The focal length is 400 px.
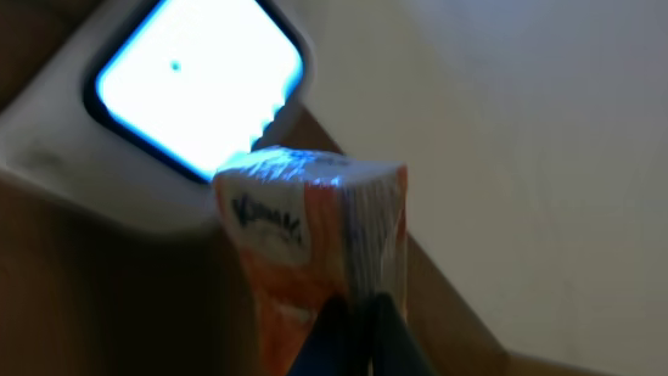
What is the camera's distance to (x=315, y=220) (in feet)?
0.28

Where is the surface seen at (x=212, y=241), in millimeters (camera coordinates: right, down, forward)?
(-78, 34, 259)

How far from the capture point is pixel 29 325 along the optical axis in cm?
18.6

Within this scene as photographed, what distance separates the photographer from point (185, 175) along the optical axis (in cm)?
17.3

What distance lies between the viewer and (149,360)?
22.8 centimetres

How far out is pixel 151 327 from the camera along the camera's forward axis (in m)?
0.23

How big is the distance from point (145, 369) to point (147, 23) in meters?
0.18

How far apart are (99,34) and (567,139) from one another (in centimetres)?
26.2

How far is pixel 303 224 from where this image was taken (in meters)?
0.09

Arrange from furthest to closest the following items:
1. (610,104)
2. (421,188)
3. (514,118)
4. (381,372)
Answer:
(421,188)
(514,118)
(610,104)
(381,372)

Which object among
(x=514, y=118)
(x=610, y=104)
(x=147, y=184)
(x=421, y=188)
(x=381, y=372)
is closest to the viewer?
(x=381, y=372)

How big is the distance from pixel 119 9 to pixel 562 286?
0.48 meters

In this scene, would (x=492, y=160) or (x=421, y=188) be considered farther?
(x=421, y=188)

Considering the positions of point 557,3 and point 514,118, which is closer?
point 557,3

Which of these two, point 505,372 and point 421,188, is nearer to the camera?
point 421,188

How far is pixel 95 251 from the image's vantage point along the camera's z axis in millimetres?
206

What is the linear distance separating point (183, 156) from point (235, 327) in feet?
0.49

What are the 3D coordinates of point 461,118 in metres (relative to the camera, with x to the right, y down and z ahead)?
(0.090, -0.048, 0.271)

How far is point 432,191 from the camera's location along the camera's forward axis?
1.208 feet

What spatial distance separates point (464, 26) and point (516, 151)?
111 millimetres

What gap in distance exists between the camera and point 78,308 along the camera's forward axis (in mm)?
200

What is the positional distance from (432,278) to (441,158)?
244 millimetres

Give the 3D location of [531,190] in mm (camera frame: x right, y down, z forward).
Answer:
(160, 2, 312)
